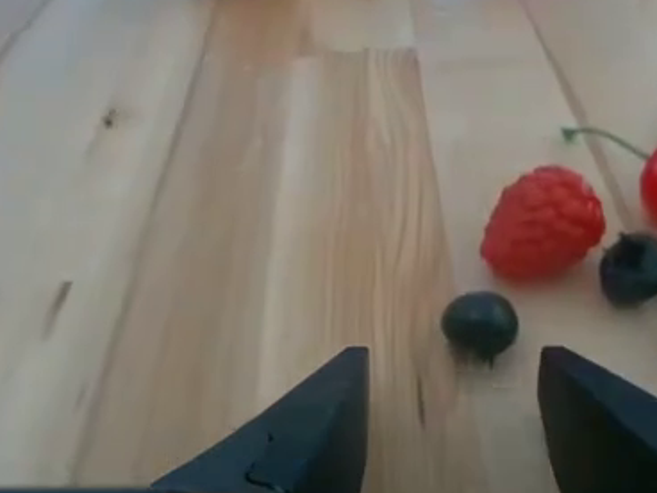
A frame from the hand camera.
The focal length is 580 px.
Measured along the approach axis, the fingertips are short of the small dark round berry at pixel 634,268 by 18 millimetres.
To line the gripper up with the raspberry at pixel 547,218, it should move 18 millimetres right and 24 millimetres up.
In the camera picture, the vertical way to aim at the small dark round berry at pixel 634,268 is up.
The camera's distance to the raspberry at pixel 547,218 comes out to 121 millimetres.
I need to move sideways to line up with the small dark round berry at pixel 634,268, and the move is 37 millimetres right.
